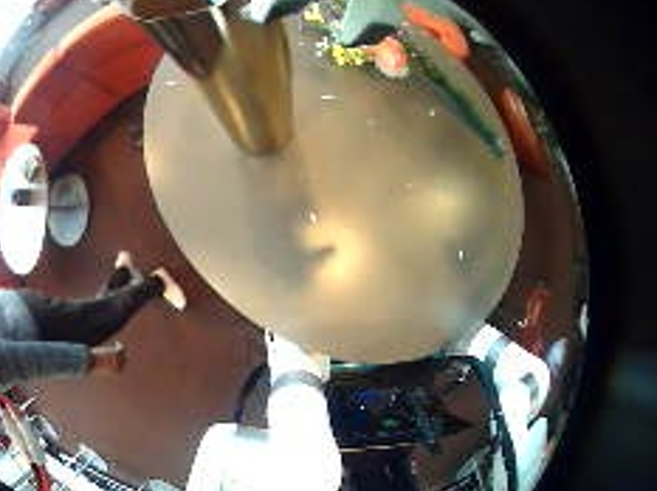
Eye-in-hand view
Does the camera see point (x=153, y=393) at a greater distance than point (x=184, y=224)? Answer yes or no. Yes.
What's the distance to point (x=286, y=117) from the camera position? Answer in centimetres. Approx. 26.8 cm.
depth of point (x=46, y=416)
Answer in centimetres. Approx. 37.7 cm.
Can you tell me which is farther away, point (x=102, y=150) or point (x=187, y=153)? Point (x=102, y=150).
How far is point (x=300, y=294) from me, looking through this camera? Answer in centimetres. Approx. 35.6 cm.
